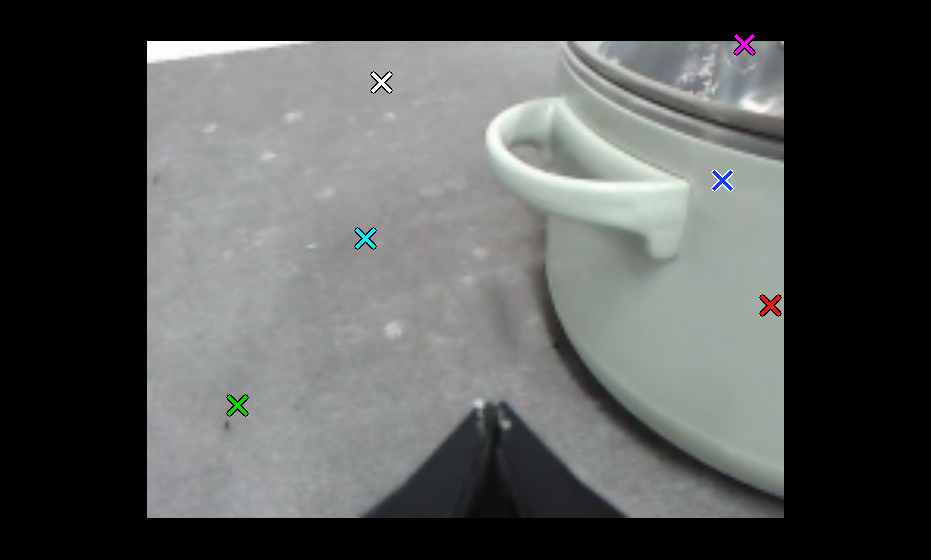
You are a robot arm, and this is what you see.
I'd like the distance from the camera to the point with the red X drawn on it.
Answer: 177 mm.
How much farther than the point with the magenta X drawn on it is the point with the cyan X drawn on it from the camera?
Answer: 94 mm.
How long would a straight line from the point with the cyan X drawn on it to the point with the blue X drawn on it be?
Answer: 254 mm.
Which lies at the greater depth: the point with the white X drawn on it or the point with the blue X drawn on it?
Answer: The point with the white X drawn on it.
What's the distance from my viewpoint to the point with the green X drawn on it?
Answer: 289 mm.
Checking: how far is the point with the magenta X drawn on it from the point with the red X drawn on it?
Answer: 169 mm.
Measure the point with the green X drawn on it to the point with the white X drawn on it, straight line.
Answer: 386 mm.
